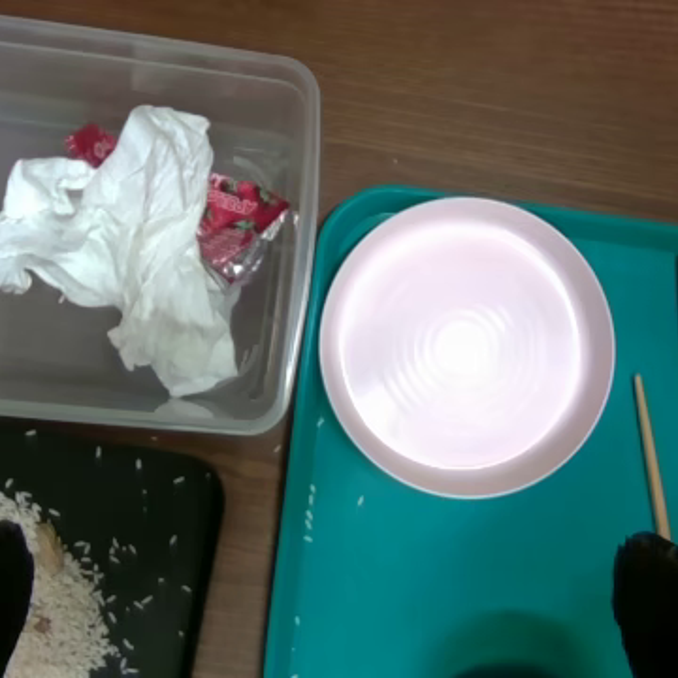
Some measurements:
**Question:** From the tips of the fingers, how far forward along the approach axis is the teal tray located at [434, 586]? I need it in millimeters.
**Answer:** 208 mm

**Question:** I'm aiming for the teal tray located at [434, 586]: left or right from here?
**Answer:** Right

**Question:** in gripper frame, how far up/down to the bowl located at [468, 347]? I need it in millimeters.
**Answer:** 106 mm down

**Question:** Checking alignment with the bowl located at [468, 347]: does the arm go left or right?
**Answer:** Right

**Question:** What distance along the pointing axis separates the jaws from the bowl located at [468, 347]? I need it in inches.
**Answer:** 11.2 in

